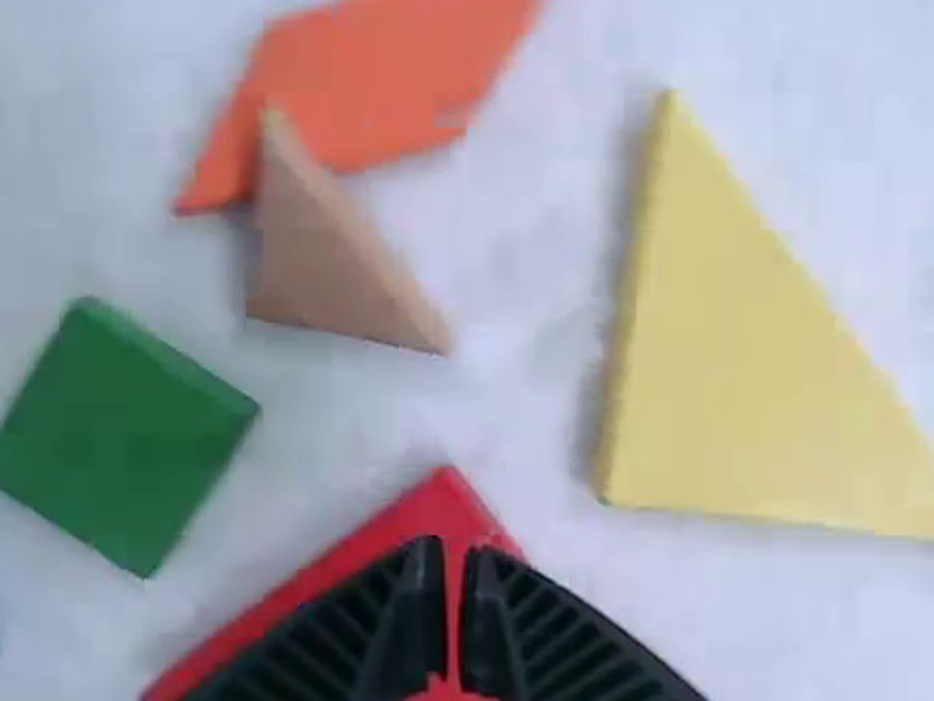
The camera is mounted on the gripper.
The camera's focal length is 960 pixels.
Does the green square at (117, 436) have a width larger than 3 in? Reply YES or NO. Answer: NO
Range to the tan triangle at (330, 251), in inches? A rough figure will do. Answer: 6 in
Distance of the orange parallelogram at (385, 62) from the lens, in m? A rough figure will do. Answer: 0.16 m
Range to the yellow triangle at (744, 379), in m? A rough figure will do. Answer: 0.16 m
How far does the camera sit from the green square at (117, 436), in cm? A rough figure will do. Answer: 16 cm
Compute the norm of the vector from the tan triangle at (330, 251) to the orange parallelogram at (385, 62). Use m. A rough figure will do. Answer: 0.03 m
